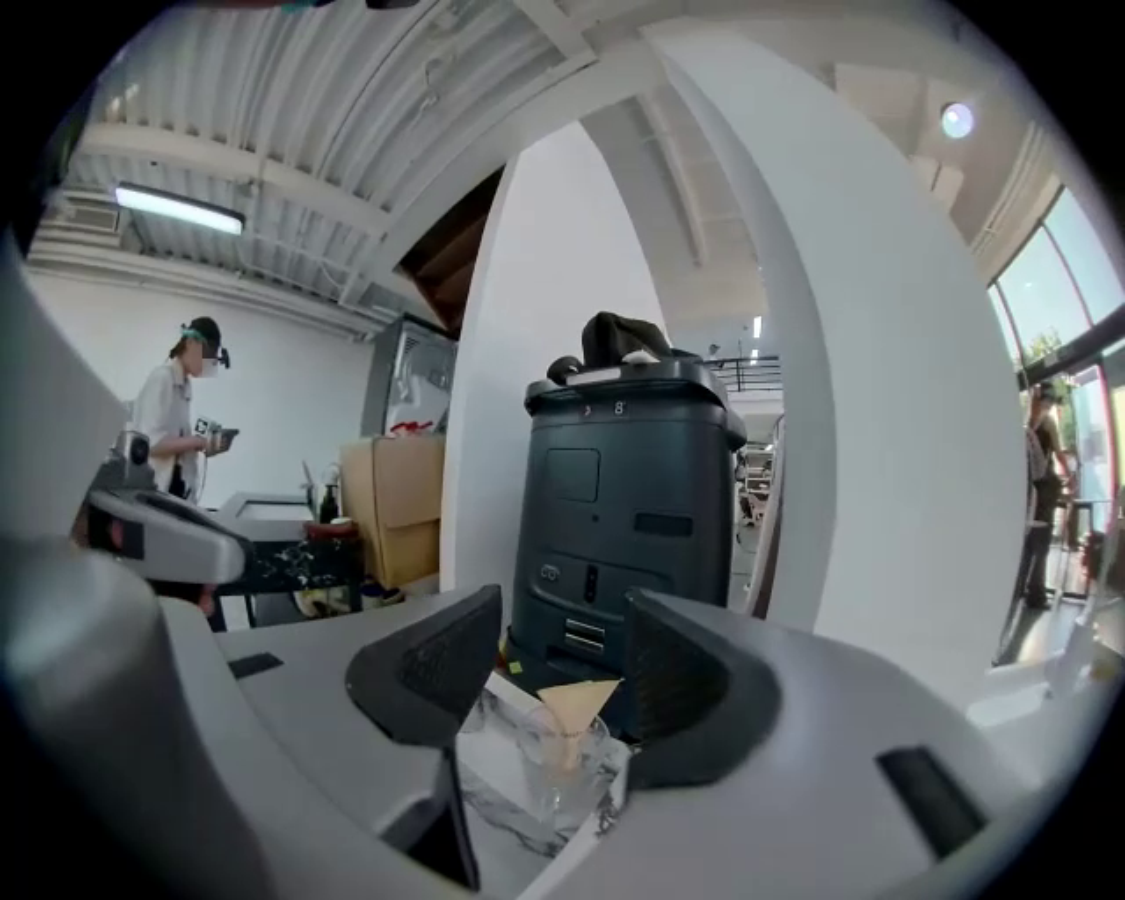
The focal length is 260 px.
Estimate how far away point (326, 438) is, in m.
2.262
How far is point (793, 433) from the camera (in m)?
0.252
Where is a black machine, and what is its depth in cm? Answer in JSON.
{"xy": [617, 510], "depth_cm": 55.2}
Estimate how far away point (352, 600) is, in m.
0.640
